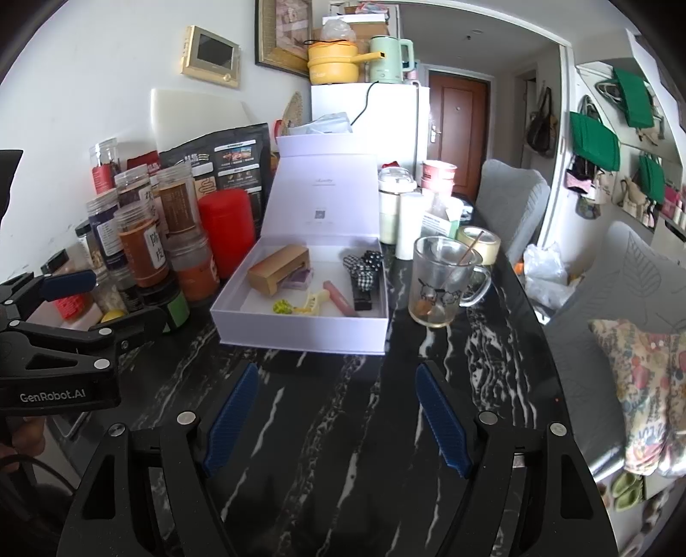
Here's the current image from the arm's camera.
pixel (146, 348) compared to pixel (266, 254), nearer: pixel (146, 348)
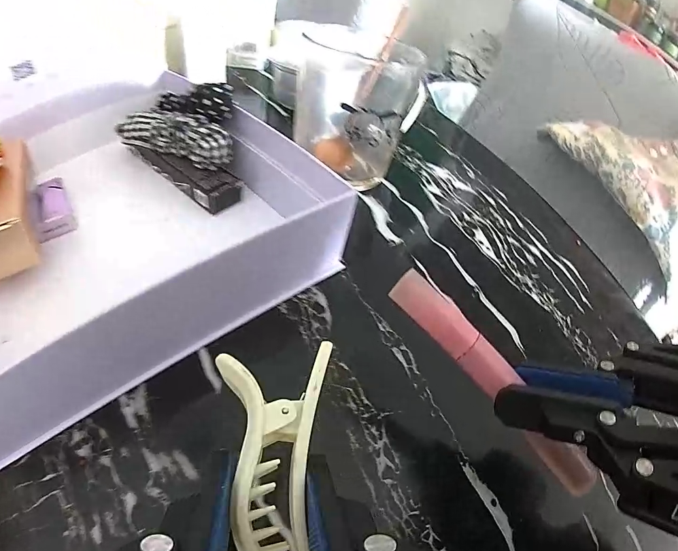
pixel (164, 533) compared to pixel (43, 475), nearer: pixel (164, 533)
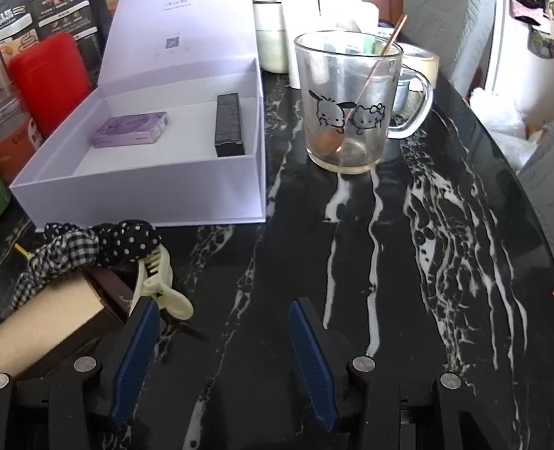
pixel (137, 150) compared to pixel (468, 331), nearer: pixel (468, 331)
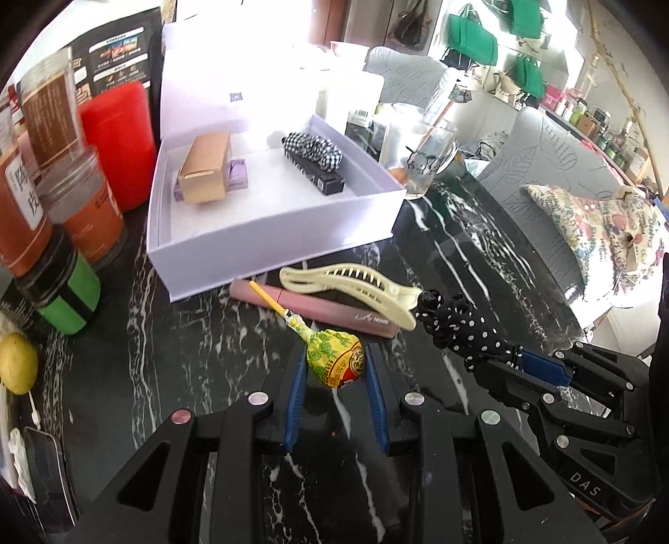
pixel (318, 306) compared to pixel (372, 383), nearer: pixel (372, 383)
